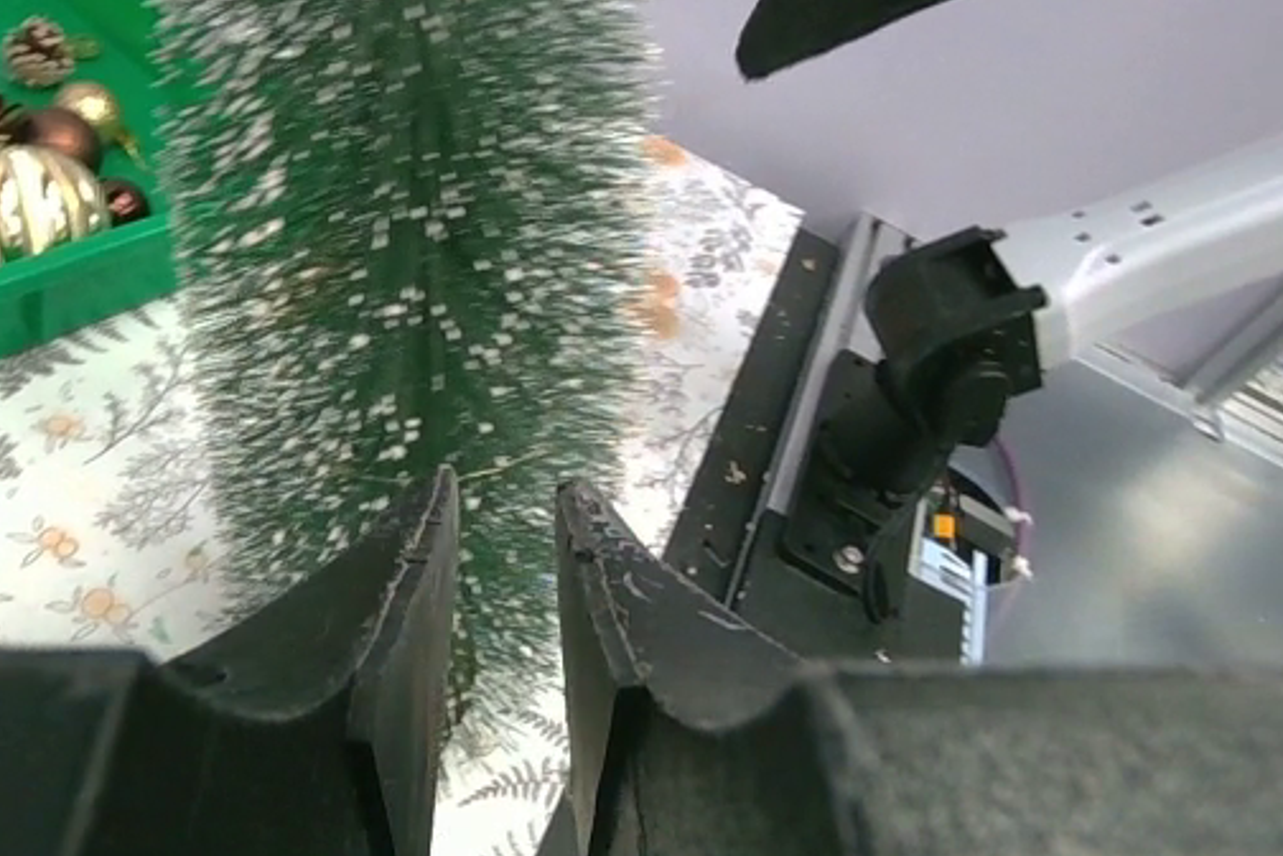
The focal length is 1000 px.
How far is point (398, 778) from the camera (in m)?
0.089
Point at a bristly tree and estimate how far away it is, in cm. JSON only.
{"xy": [406, 59], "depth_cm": 15.1}
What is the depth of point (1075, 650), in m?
0.539
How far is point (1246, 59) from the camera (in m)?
0.667
